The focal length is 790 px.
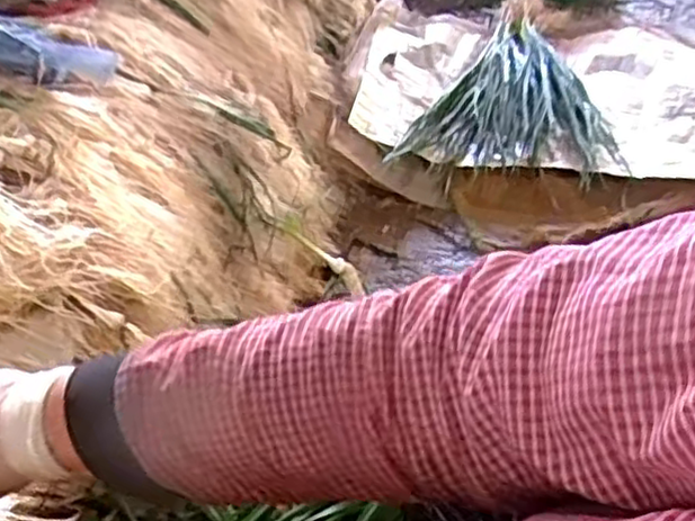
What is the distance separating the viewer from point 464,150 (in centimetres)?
136.1

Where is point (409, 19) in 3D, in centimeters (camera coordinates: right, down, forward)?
(13.1, -48.3, 163.8)

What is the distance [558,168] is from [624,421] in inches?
44.34

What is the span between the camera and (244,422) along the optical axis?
39.5 centimetres

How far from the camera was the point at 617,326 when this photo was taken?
26.9 centimetres

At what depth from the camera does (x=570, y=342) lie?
29.0 cm

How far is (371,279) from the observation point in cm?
124.8

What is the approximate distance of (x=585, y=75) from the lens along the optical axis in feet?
4.83

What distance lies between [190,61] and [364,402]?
69.6 cm

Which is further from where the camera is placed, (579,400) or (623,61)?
(623,61)

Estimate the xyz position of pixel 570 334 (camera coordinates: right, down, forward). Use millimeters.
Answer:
(85, 28, 293)

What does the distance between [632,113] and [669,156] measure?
121 mm

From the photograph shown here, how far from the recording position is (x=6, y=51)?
772 mm

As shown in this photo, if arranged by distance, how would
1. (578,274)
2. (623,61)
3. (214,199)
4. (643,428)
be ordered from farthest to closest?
(623,61) > (214,199) > (578,274) > (643,428)

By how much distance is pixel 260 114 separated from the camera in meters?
1.03

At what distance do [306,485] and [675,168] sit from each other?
1.11 m

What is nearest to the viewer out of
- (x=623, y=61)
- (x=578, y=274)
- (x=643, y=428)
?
(x=643, y=428)

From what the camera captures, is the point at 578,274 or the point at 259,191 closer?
the point at 578,274

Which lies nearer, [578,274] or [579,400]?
[579,400]

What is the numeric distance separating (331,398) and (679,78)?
1.29m

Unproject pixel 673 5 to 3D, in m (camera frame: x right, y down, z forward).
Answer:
(0.726, -0.566, 1.738)

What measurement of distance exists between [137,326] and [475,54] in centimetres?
111.7

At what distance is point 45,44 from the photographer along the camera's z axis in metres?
0.79
